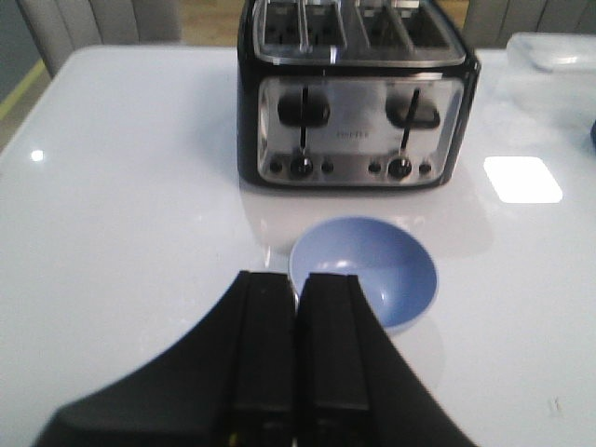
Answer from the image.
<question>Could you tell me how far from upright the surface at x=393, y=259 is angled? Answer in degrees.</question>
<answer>32 deg.</answer>
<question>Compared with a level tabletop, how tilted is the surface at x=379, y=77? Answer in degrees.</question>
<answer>84 deg.</answer>
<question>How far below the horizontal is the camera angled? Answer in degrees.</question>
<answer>46 deg.</answer>
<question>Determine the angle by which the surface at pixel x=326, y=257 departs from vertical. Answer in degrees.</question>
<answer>32 deg.</answer>
